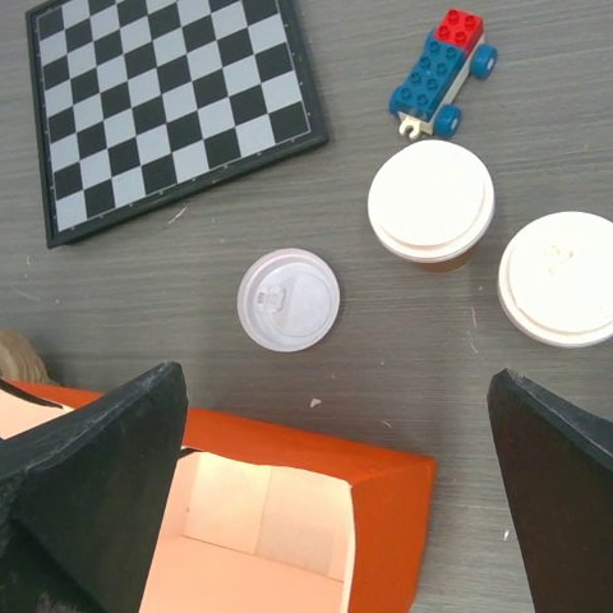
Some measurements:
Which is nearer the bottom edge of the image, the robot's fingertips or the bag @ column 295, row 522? The bag @ column 295, row 522 is closer to the bottom edge than the robot's fingertips.
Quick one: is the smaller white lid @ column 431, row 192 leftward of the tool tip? No.
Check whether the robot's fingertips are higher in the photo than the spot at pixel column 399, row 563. Yes.
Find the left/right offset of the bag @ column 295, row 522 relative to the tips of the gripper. Probably 4.0 cm to the left.
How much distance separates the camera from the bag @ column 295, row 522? 46.4 cm from the camera.
